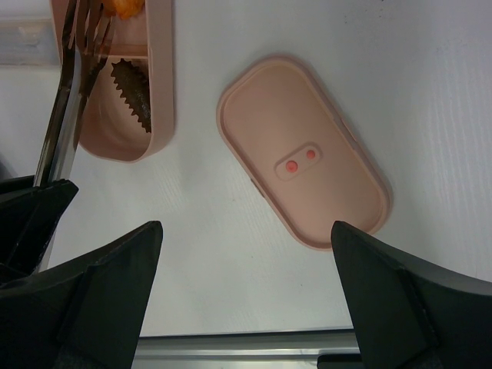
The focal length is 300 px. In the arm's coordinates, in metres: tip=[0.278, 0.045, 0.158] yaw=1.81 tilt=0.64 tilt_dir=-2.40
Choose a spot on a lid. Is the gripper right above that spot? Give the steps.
Lid: pixel (300, 150)
Going straight down, the gripper lands at: (300, 161)
Gap right in the image: about -0.001 m
Gap up in the image: about 0.010 m
Image right, in the arm's axes = (cos(yaw), sin(yaw)) = (cos(1.81), sin(1.81)) = (-0.237, 0.972)
Image up, in the arm's axes = (-sin(yaw), cos(yaw)) = (-0.972, -0.237)
Move = gap right * image right + gap up * image up = -0.001 * (-0.237, 0.972) + 0.010 * (-0.972, -0.237) = (-0.009, -0.003) m
Target = tip + move = (0.278, 0.045) + (-0.009, -0.003) = (0.269, 0.042) m
Distance to move = sqrt((-0.009)^2 + (-0.003)^2) = 0.009 m
Lined up (within 0.02 m)? 0.009 < 0.02, so yes
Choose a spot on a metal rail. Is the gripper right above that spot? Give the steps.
Metal rail: pixel (246, 341)
Going straight down, the gripper lands at: (300, 161)
Gap right in the image: about -0.062 m
Gap up in the image: about -0.244 m
Image right, in the arm's axes = (cos(yaw), sin(yaw)) = (cos(1.81), sin(1.81)) = (-0.237, 0.972)
Image up, in the arm's axes = (-sin(yaw), cos(yaw)) = (-0.972, -0.237)
Move = gap right * image right + gap up * image up = -0.062 * (-0.237, 0.972) + (-0.244) * (-0.972, -0.237) = (0.252, -0.002) m
Target = tip + move = (0.278, 0.045) + (0.252, -0.002) = (0.530, 0.043) m
Distance to move = sqrt(0.252^2 + (-0.002)^2) = 0.252 m
Lined up (within 0.02 m)? 0.252 >= 0.02, so no
